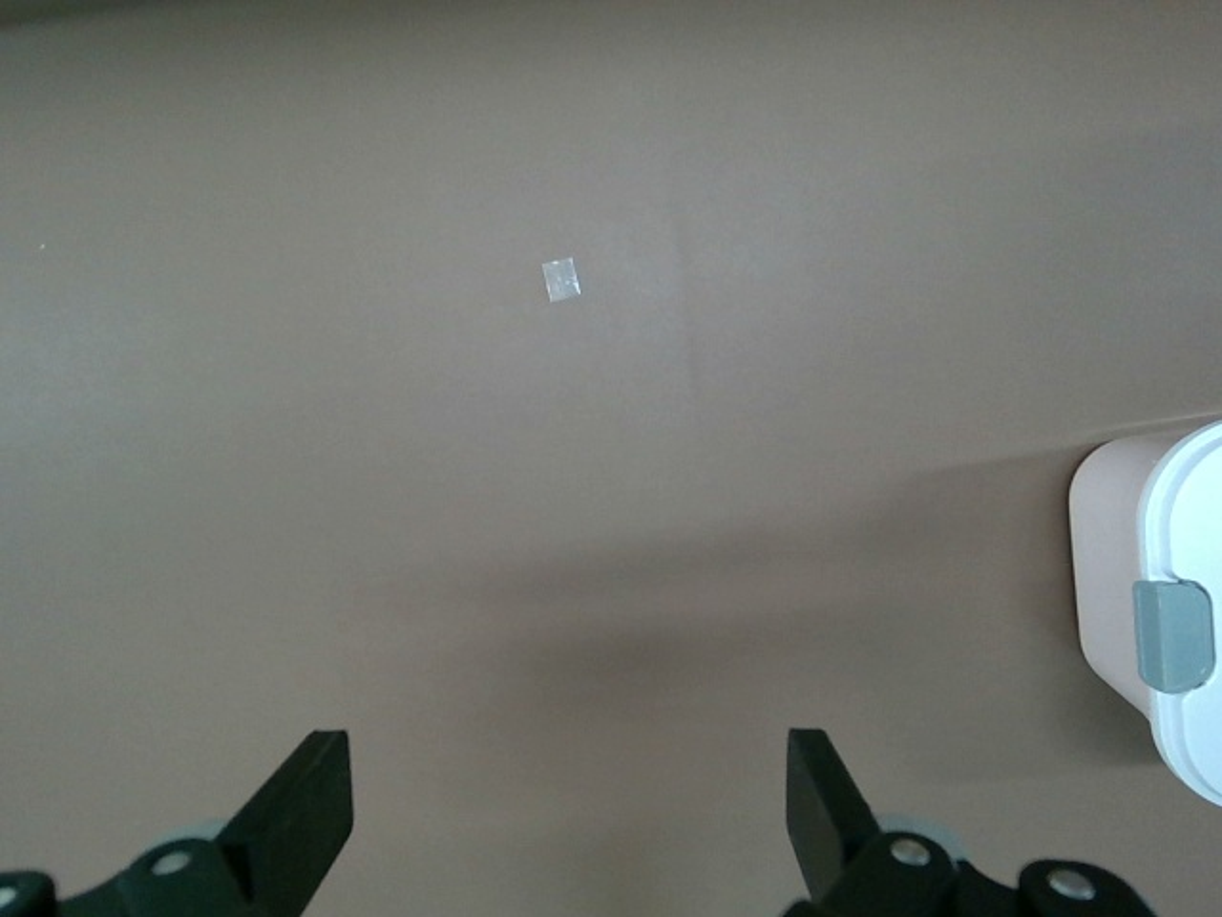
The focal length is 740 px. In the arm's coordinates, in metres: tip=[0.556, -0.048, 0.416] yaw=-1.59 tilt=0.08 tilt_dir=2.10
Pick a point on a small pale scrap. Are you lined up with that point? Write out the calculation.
Small pale scrap: pixel (558, 272)
Going straight down, the gripper lands at: (642, 476)
Error right in the picture ≈ -0.060 m
Error up in the picture ≈ 0.155 m
Picture right, in the arm's axes = (cos(yaw), sin(yaw)) = (cos(-1.59), sin(-1.59)) = (-0.019, -1.000)
Picture up, in the arm's axes = (-sin(yaw), cos(yaw)) = (1.000, -0.019)
Move = error right * picture right + error up * picture up = -0.060 * (-0.019, -1.000) + 0.155 * (1.000, -0.019) = (0.156, 0.057) m
Goal = tip + move = (0.556, -0.048) + (0.156, 0.057) = (0.712, 0.009) m
Length of the move = sqrt(0.156^2 + 0.057^2) = 0.166 m
Lined up (within 0.02 m)? 0.166 >= 0.02, so no
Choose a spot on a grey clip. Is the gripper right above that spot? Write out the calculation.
Grey clip: pixel (1177, 660)
Going straight down, the gripper lands at: (642, 476)
Error right in the picture ≈ 0.307 m
Error up in the picture ≈ -0.085 m
Picture right, in the arm's axes = (cos(yaw), sin(yaw)) = (cos(-1.59), sin(-1.59)) = (-0.019, -1.000)
Picture up, in the arm's axes = (-sin(yaw), cos(yaw)) = (1.000, -0.019)
Move = error right * picture right + error up * picture up = 0.307 * (-0.019, -1.000) + (-0.085) * (1.000, -0.019) = (-0.091, -0.305) m
Goal = tip + move = (0.556, -0.048) + (-0.091, -0.305) = (0.465, -0.353) m
Length of the move = sqrt((-0.091)^2 + (-0.305)^2) = 0.318 m
Lined up (within 0.02 m)? 0.318 >= 0.02, so no
